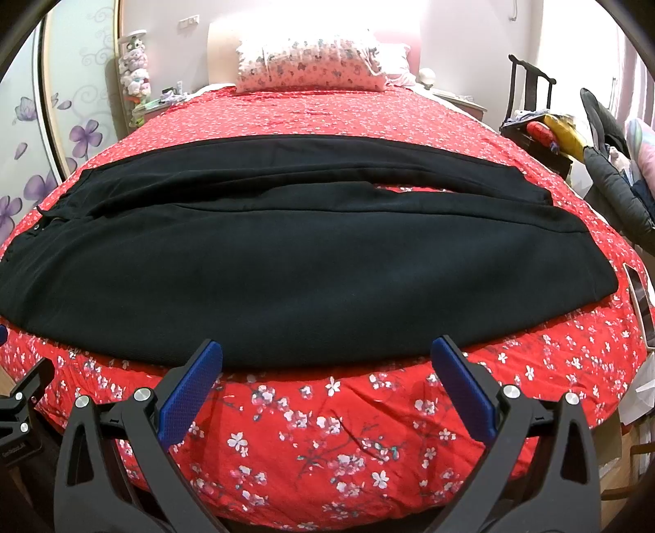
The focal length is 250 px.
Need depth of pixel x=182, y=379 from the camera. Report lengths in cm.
7.5 cm

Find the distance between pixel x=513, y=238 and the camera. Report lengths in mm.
198 mm

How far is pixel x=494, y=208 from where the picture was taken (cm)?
23.8 cm

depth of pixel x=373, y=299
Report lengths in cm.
14.9 cm

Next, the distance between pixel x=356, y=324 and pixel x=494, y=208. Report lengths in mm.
222 mm

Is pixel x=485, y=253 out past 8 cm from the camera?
yes

